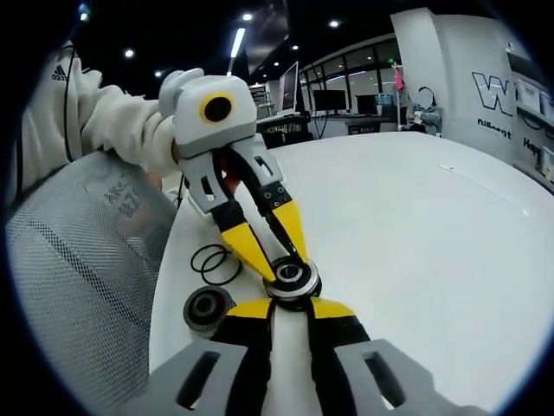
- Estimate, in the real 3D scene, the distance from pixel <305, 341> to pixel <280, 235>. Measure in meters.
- They're about 0.081 m apart.
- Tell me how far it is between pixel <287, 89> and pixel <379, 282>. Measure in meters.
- Estimated: 0.887 m.
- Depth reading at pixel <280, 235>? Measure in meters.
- The camera is 0.142 m from pixel <280, 235>.
